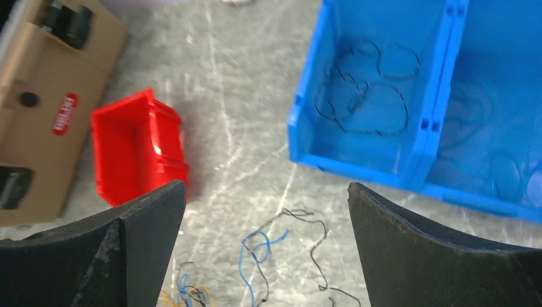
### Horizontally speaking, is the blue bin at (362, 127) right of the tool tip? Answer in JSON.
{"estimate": true}

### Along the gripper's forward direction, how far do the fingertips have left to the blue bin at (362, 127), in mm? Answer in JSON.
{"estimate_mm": 212}

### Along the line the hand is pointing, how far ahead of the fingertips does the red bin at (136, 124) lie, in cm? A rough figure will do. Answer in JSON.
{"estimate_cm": 29}

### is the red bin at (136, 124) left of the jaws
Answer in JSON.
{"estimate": true}

